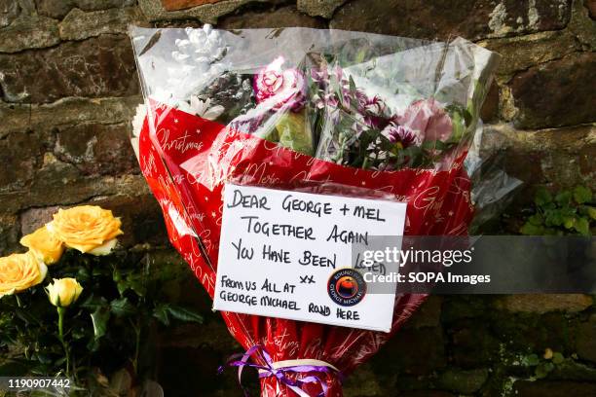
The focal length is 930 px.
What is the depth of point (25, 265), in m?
0.86
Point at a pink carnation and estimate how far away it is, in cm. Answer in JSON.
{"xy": [428, 120], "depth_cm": 78.1}
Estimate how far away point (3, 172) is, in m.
1.03
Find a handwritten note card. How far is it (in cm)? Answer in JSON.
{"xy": [303, 256], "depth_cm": 78.6}
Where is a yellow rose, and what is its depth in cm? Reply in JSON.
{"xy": [87, 229], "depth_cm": 88.2}
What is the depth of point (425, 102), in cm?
79.0
